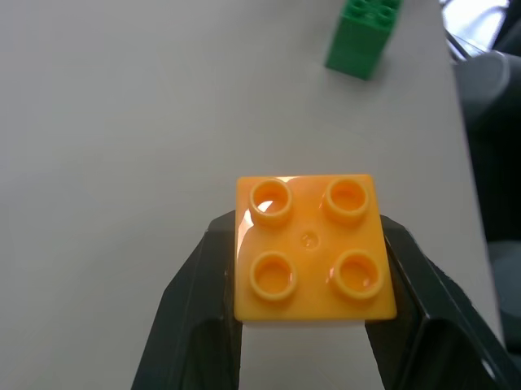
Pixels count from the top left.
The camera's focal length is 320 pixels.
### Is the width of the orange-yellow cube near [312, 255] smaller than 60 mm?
Yes.

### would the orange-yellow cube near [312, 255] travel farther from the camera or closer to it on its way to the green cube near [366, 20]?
Farther.

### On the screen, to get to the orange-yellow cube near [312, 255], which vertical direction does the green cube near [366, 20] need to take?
Down.

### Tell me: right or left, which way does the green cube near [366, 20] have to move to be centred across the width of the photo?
Left.

